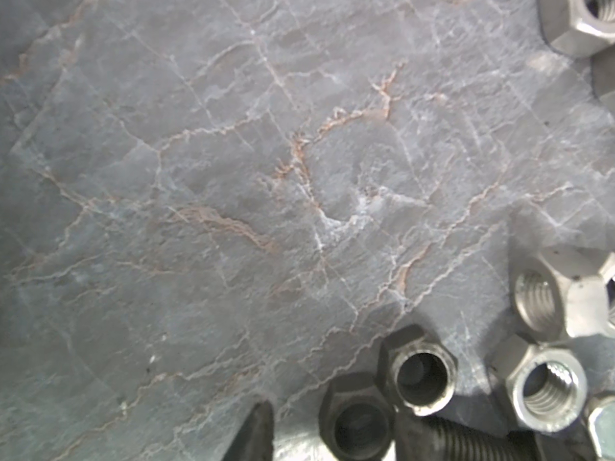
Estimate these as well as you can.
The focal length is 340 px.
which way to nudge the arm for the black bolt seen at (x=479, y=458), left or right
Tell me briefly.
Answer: Right, as far as I can tell.
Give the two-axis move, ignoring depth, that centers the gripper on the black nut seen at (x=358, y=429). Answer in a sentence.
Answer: It needs 0.8 cm to the right and 0.4 cm down.
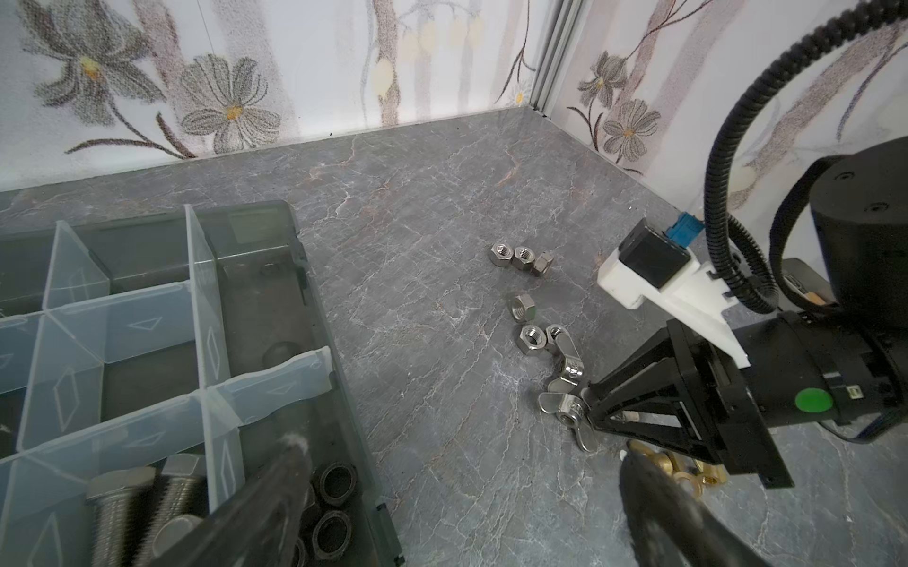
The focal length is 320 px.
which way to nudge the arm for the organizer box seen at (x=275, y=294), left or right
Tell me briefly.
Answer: Left, as far as I can tell.
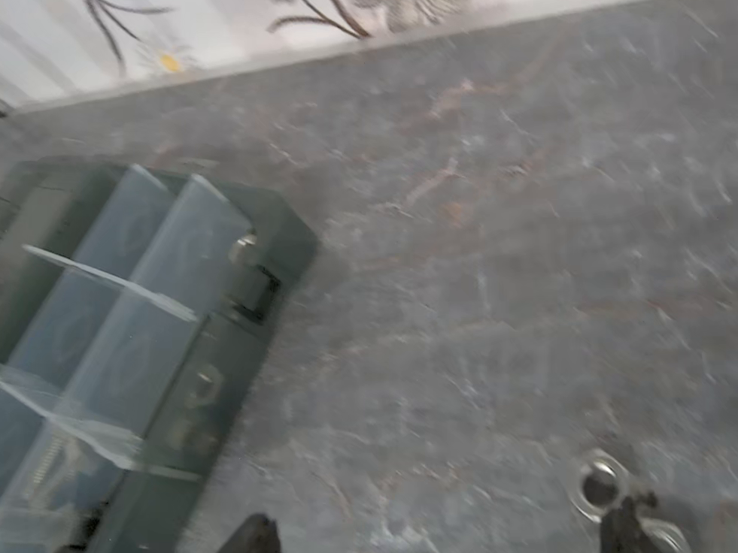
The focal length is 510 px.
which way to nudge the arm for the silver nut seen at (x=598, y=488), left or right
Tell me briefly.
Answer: Right, as far as I can tell.
